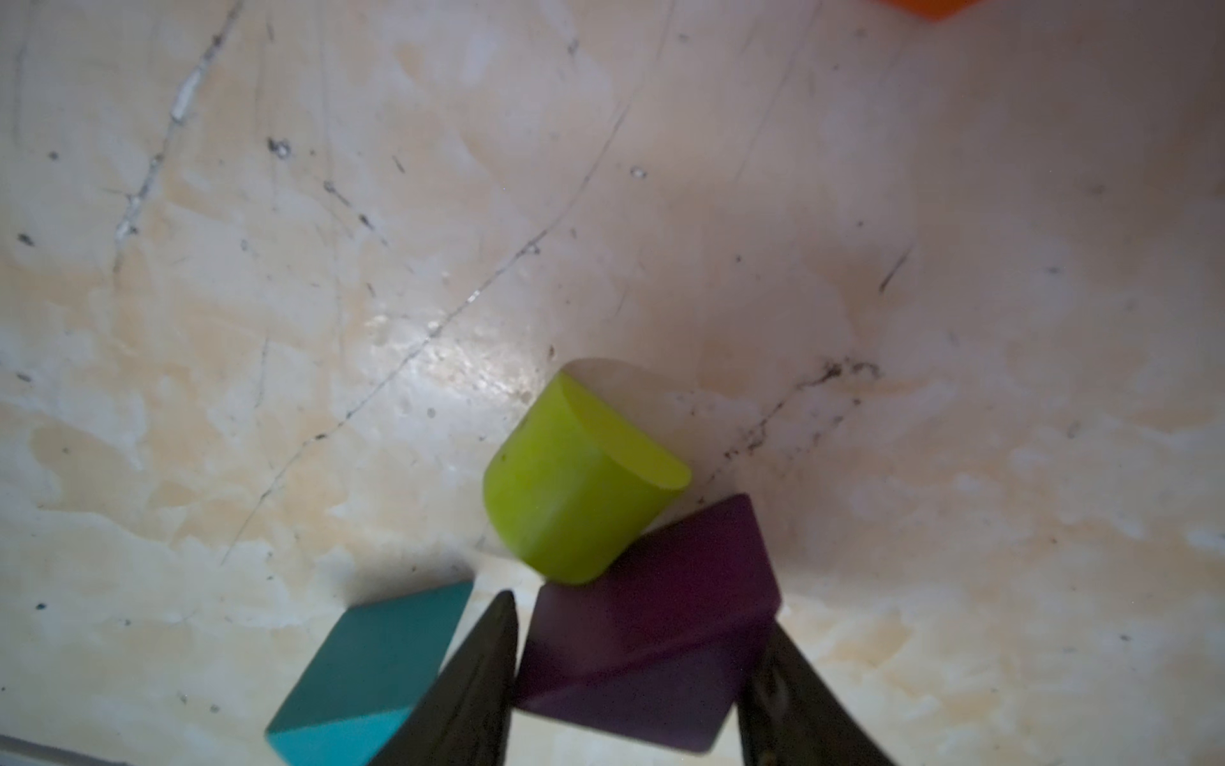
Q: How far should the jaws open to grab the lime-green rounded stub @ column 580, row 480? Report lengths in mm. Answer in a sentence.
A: A gripper closing on the lime-green rounded stub @ column 580, row 480 needs an opening of about 33 millimeters.
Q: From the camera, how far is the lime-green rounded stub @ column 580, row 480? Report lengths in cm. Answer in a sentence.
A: The camera is separated from the lime-green rounded stub @ column 580, row 480 by 8.2 centimeters.
